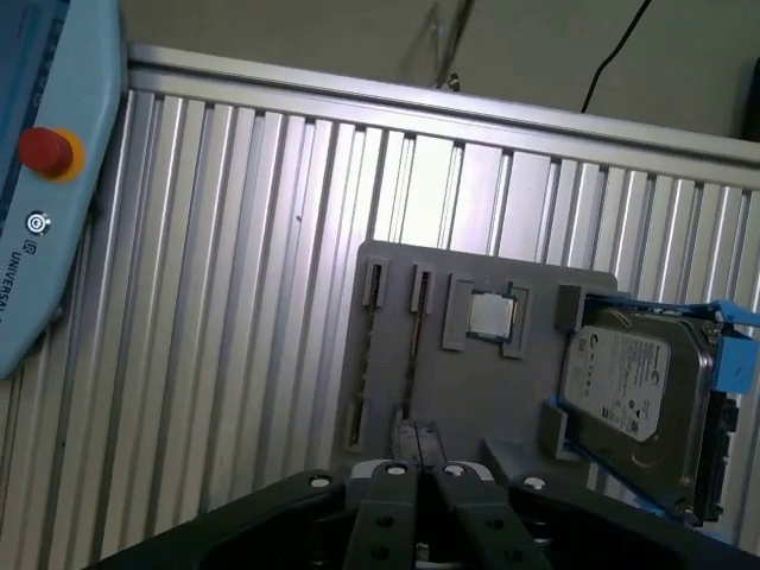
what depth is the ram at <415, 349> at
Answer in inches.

14.2 in

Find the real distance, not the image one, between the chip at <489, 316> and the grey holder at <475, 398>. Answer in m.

0.066 m

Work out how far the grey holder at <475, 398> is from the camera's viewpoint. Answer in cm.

36.7 cm

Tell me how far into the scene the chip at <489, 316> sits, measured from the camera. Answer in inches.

14.1 in

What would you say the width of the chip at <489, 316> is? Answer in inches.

1.2 in

